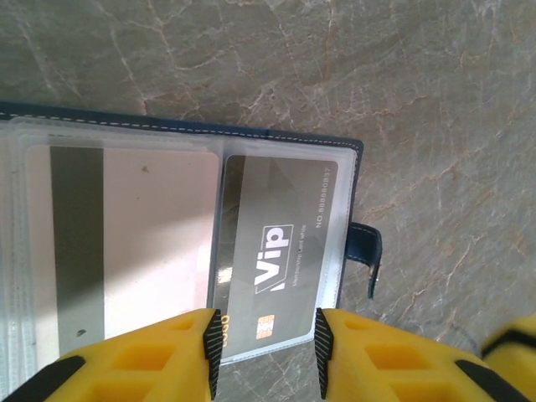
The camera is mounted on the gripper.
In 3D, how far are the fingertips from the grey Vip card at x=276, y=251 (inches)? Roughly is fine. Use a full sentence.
The Euclidean distance from the gripper fingertips to the grey Vip card at x=276, y=251 is 2 inches.
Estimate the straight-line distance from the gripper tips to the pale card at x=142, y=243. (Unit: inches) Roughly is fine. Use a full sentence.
Right now, the pale card at x=142, y=243 is 2 inches from the gripper tips.
